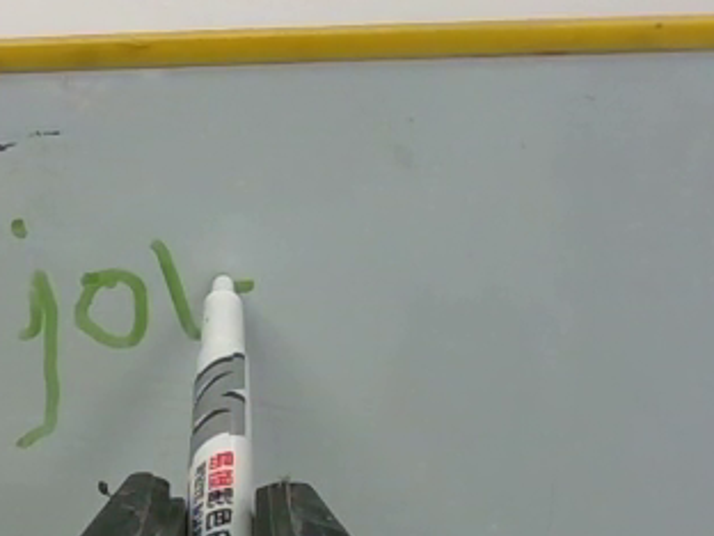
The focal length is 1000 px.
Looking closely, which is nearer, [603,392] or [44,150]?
[44,150]

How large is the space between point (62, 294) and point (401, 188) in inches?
2.98

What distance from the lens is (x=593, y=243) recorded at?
21.4 centimetres

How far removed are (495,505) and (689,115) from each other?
9.7 centimetres

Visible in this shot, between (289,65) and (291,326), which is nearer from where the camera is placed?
(289,65)

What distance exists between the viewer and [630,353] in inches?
8.83

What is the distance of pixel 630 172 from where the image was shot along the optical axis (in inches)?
8.21

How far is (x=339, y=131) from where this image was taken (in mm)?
202

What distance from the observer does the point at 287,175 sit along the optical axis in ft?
0.672

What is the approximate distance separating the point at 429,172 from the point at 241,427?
7.3 cm

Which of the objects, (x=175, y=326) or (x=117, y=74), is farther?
(x=175, y=326)

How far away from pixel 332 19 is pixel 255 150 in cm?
36.2

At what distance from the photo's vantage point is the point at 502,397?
0.227 meters

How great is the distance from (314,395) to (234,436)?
0.228ft

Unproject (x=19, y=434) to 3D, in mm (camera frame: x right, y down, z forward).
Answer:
(-80, 39, 225)

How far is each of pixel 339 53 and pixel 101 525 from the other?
11.4cm

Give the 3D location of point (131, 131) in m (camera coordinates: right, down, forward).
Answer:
(-0.046, -0.027, 0.199)

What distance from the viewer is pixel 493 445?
0.232 m

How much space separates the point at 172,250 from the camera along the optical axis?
0.210 meters

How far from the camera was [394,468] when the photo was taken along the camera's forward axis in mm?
233

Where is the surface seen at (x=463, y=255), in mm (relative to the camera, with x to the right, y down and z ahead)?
(22, -2, 213)
